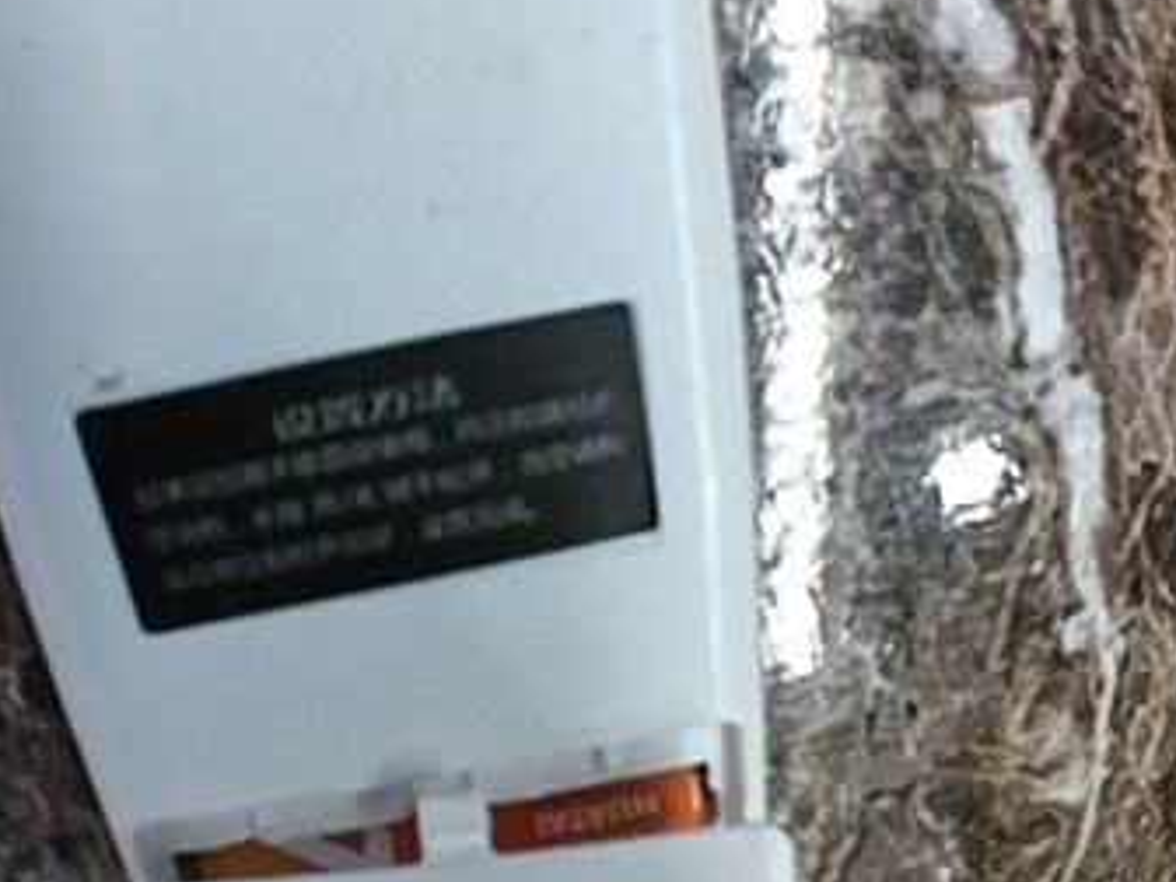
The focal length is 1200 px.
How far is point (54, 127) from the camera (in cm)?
6.9
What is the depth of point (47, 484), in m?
0.077
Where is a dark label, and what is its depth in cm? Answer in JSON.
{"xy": [470, 449], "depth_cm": 7.9}
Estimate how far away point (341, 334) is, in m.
0.075
